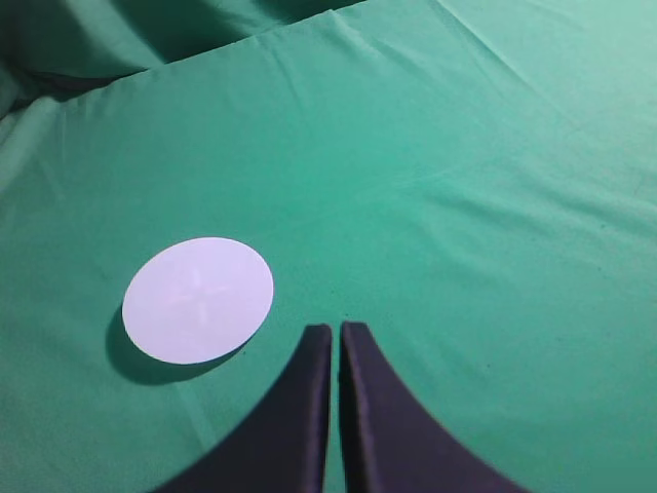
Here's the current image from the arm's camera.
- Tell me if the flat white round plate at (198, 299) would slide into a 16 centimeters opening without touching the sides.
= Yes.
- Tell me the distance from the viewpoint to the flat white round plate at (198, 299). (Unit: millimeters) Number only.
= 406
